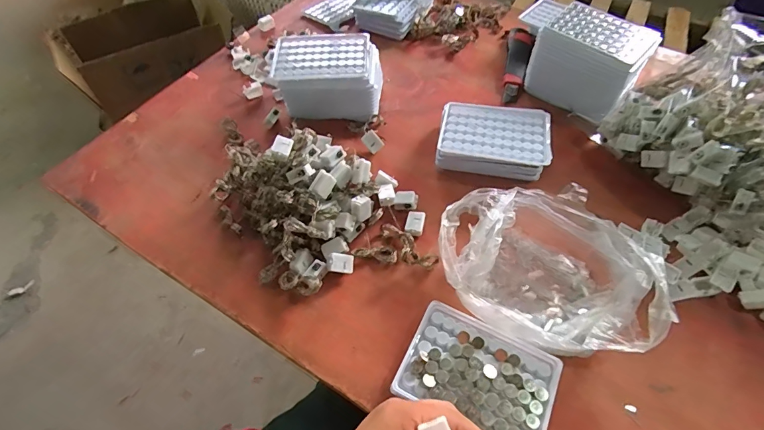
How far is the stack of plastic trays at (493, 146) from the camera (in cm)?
50.7
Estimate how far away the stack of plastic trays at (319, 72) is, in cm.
56.7
